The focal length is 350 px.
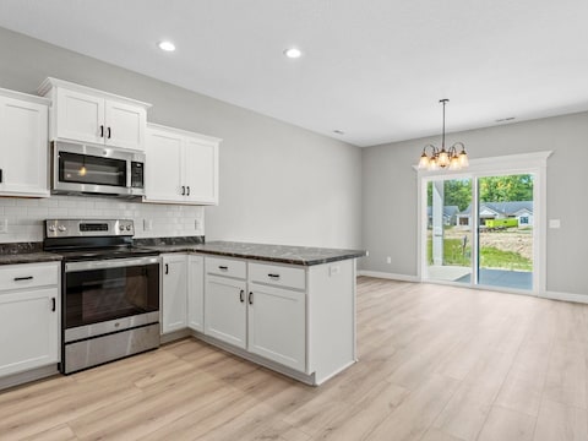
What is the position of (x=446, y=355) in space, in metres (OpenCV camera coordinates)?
(1.35, 1.20, 3.12)

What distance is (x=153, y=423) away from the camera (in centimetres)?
210

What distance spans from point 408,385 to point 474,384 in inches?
19.5

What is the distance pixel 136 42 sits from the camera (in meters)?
3.11

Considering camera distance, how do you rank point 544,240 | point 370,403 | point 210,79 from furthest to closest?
point 544,240, point 210,79, point 370,403

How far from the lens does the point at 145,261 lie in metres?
3.11

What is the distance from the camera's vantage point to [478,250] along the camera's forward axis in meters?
6.01

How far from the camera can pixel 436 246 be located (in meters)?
6.53

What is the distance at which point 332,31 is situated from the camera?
2.91 meters

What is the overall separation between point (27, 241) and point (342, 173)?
512 centimetres

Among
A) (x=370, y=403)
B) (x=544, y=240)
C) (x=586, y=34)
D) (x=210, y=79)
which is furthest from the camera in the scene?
(x=544, y=240)

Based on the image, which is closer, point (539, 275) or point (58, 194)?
point (58, 194)

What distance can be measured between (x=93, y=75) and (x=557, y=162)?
6.12 m

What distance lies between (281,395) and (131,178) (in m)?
2.30

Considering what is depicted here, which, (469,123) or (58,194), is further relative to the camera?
(469,123)

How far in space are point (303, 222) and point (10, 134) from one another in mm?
4014

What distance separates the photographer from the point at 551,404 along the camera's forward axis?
2.32 m

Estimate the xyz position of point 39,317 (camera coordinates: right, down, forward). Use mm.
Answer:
(-1856, 710, 2563)

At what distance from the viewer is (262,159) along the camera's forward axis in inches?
202

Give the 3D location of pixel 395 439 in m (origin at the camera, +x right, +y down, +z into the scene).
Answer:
(0.56, 1.22, 1.96)

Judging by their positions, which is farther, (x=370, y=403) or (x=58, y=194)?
(x=58, y=194)

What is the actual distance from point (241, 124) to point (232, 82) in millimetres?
883

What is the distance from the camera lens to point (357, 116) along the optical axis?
5250 mm
